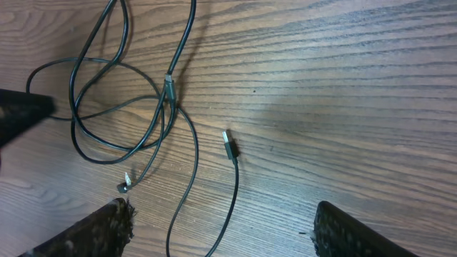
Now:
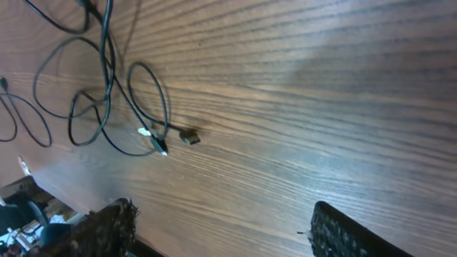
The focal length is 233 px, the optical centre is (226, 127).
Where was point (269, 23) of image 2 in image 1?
[326, 84]
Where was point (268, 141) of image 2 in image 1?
[306, 183]
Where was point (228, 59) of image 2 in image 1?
[280, 107]
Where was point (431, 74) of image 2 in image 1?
[450, 137]
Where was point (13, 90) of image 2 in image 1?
out of view
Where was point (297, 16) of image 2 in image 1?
[351, 83]
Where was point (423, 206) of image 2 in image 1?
[443, 244]
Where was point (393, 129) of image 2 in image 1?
[420, 176]
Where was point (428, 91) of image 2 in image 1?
[448, 148]
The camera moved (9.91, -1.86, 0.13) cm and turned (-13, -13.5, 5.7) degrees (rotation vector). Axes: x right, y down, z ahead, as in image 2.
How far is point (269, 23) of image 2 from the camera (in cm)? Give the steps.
Match in image 1: (326, 84)
Lens distortion: small
Without the rotation = (326, 84) rotated by (13, 13.5, -5.7) degrees = (403, -2)
Parallax in x = 403 - 269 = 134 px
Pixels from centre = 403 - 226 = 177 px
Depth = (focal length * move right - pixels from centre * move ahead) / parallax = (233 * 9.91 - 177 * 0.13) / 134 = (2309.03 - 23.01) / 134 = 2286.02 / 134 = 17.1 cm
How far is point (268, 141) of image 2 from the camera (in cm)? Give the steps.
Match in image 1: (306, 183)
Lens distortion: small
Without the rotation = (306, 183) rotated by (13, 13.5, -5.7) degrees = (374, 121)
Parallax in x = 374 - 268 = 106 px
Pixels from centre = 374 - 226 = 148 px
Depth = (focal length * move right - pixels from centre * move ahead) / parallax = (233 * 9.91 - 148 * 0.13) / 106 = (2309.03 - 19.24) / 106 = 2289.79 / 106 = 21.6 cm
